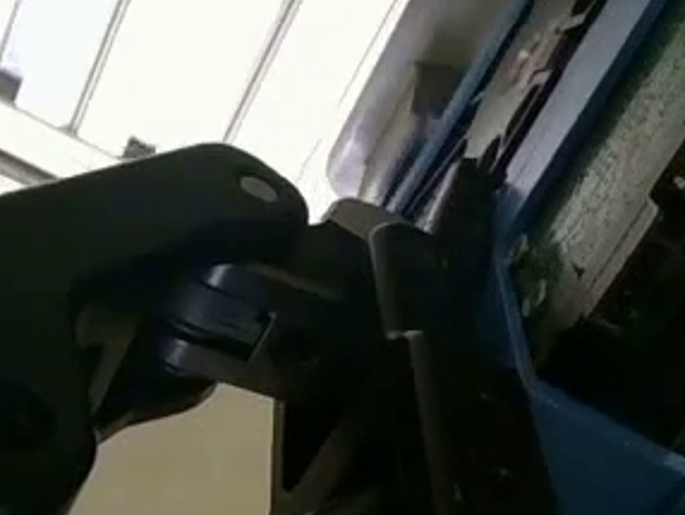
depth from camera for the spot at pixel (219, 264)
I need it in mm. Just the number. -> 109
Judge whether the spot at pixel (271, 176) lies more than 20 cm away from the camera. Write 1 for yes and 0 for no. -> 0
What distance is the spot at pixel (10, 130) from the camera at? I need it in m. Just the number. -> 0.303
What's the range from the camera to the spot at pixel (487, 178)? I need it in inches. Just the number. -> 6.3
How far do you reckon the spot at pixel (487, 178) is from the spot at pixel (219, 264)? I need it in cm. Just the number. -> 6.5
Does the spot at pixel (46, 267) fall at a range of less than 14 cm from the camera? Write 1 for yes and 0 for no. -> 1
